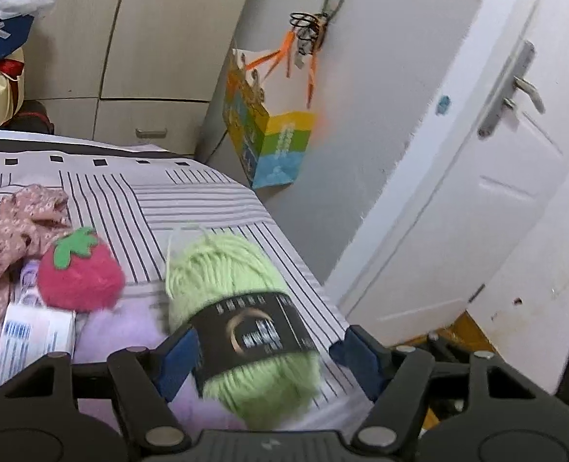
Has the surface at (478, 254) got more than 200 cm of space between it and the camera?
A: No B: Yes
A
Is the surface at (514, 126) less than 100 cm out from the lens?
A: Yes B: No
A
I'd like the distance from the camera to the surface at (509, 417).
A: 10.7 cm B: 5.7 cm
B
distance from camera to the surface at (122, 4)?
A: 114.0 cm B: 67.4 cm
B
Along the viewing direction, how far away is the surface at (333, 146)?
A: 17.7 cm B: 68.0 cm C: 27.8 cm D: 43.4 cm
B
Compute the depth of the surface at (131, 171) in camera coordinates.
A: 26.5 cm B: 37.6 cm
B
